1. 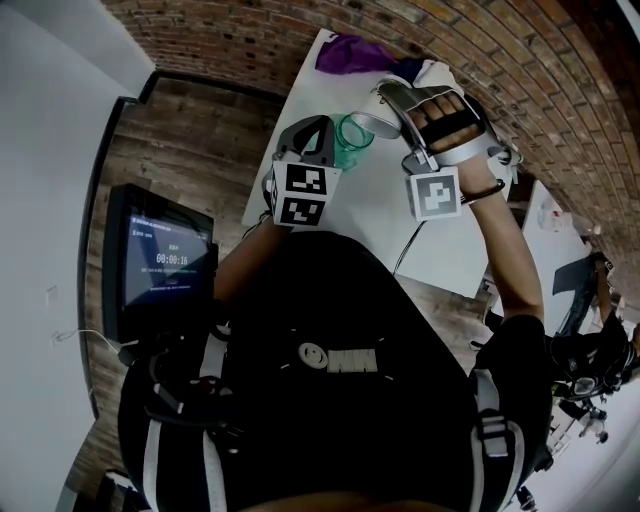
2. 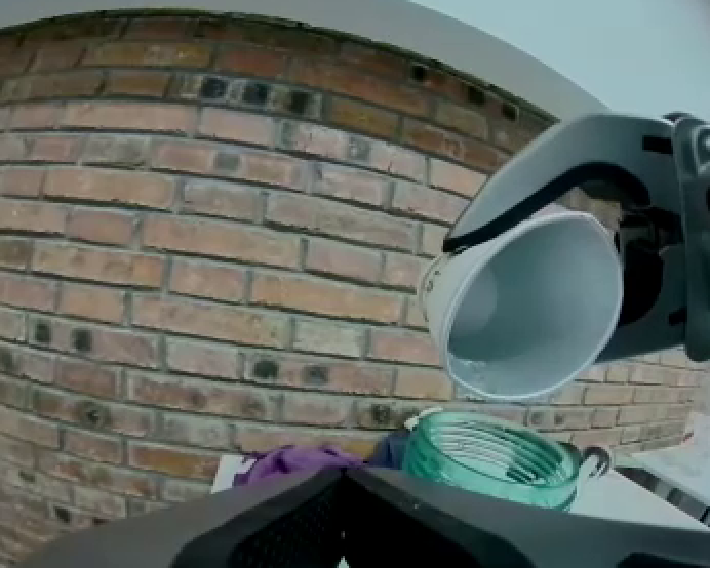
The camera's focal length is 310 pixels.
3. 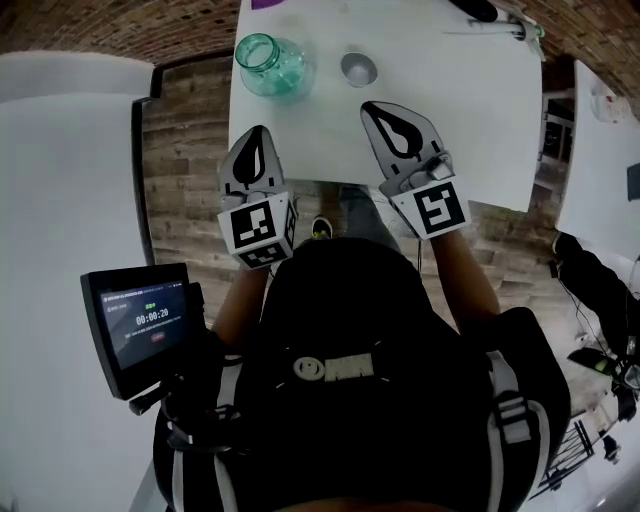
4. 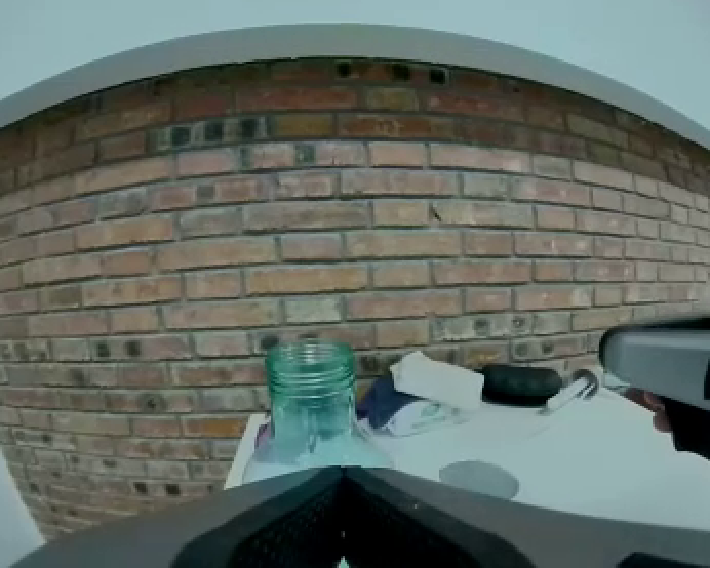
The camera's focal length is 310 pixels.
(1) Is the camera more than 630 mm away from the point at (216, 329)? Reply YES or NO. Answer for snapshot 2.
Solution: NO
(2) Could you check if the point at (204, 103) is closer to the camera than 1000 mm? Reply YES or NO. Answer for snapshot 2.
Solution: YES
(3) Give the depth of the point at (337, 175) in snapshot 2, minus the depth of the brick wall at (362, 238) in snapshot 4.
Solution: -123 mm
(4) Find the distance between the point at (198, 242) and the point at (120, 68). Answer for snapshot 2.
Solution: about 332 mm
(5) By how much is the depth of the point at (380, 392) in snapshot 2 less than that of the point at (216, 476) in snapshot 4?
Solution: 101 mm
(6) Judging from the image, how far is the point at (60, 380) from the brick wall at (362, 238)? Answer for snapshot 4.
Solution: about 744 mm
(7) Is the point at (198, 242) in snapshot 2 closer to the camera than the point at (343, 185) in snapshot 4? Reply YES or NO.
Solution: YES
